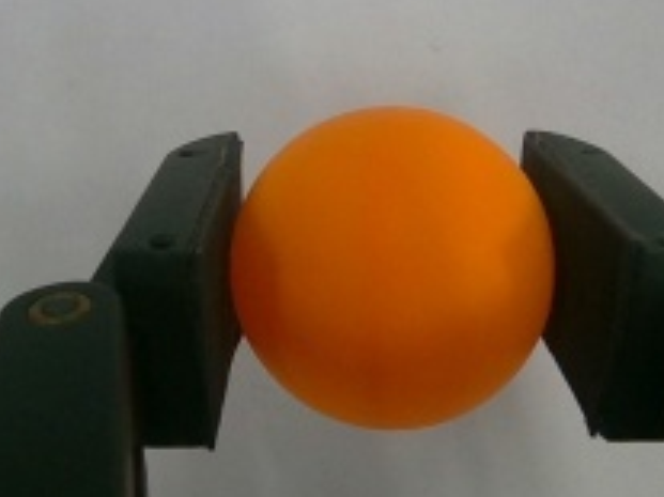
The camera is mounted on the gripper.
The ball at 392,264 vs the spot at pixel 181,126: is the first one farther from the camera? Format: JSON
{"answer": false}
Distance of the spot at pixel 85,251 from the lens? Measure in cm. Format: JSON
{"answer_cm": 13.7}
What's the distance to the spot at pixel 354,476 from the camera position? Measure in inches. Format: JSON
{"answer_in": 5.5}
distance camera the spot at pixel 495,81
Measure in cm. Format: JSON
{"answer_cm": 13.5}
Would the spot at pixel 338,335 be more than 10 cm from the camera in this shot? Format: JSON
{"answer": false}
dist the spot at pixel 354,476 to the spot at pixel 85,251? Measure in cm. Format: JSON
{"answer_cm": 6.9}
